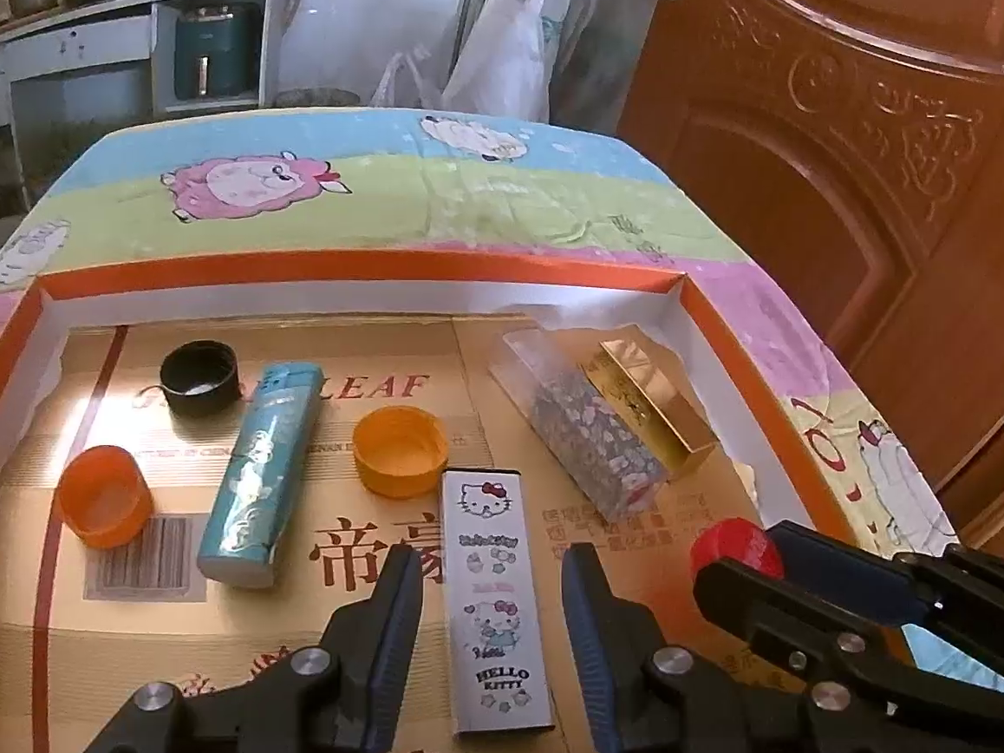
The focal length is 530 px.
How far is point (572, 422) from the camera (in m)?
0.175
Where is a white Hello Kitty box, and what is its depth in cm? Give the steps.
Position in the image: (495, 597)
Opposite edges: (445, 604), (535, 595)
Size in pixels = √((535 - 445)² + (604 - 595)²) = 90 px
Real size ≈ 2.4 cm
Distance = focal length · real size / size in pixels = 530 · 2.4 / 90 = 14.1 cm
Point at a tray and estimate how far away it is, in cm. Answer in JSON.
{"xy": [363, 278], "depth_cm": 20.5}
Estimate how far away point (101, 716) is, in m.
0.096
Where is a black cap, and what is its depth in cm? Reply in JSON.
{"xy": [198, 380], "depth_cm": 17.1}
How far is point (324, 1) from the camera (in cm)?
128.0
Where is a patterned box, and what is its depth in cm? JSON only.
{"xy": [593, 441], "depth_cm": 17.0}
